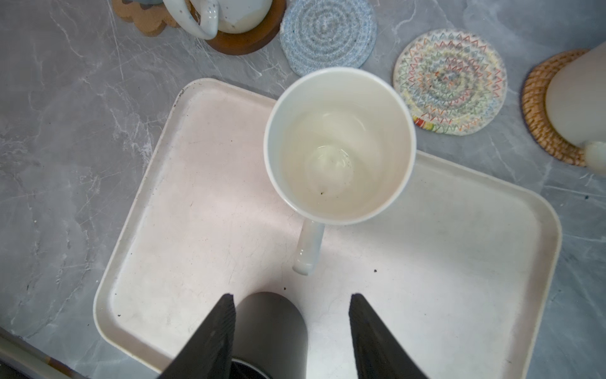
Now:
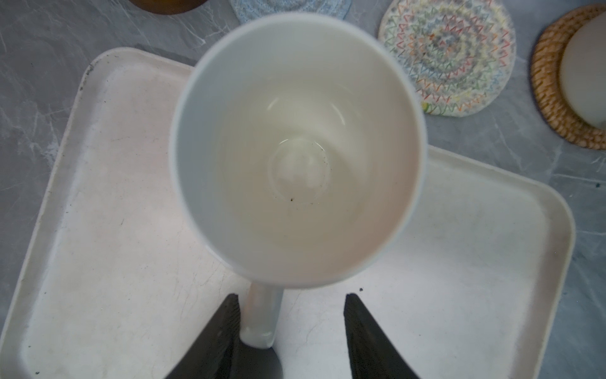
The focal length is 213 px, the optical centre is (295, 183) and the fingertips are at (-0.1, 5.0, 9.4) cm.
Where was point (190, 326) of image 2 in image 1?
[236, 289]
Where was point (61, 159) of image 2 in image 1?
[156, 154]
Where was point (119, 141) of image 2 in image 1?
[194, 144]
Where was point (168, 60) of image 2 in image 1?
[236, 87]
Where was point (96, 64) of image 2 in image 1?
[186, 89]
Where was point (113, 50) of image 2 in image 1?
[199, 80]
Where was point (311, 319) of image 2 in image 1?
[333, 292]
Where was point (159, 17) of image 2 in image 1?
[230, 57]
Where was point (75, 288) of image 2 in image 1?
[153, 251]
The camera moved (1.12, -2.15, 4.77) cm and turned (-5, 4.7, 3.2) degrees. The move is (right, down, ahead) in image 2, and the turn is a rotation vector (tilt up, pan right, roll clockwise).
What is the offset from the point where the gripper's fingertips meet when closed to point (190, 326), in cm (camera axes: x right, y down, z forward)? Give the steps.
Same point in image 1: (236, 289)
Lens distortion: small
Corrected for the turn = (236, 289) rotated by (5, -4.7, -3.2) degrees = (225, 273)
Parallax in y = 273 - 326 = -53 px
Pixels from centre = 273 - 183 = 90 px
Depth = (focal length * move down - pixels from centre * move ahead) / parallax = (213 * (-2.15) - 90 * 4.77) / (-53) = (-457.95 - 429.3) / (-53) = -887.25 / (-53) = 16.7 cm
Right of the camera ~ -8.3 cm
Down from the camera ~ 10.5 cm
Offset = (right, down, depth) - fingertips = (-8.3, 10.5, 16.7) - (-0.1, 5.0, 9.4) = (-8.2, 5.5, 7.3) cm
Between the fingers? no
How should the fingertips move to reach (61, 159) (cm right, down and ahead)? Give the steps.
Same point in image 1: (156, 154)
Lens distortion: small
Corrected for the turn = (156, 154) rotated by (5, -4.7, -3.2) degrees = (125, 141)
Parallax in x = 125 - 61 = 64 px
Pixels from centre = 125 - 295 = -170 px
Depth = (focal length * move right - pixels from centre * move ahead) / parallax = (213 * 1.12 - (-170) * 4.77) / 64 = (238.56 - (-810.9)) / 64 = 1049.46 / 64 = 16.4 cm
Right of the camera ~ -18.1 cm
Down from the camera ~ -1.7 cm
Offset = (right, down, depth) - fingertips = (-18.1, -1.7, 16.4) - (-0.1, 5.0, 9.4) = (-18.0, -6.7, 7.0) cm
Between the fingers? no
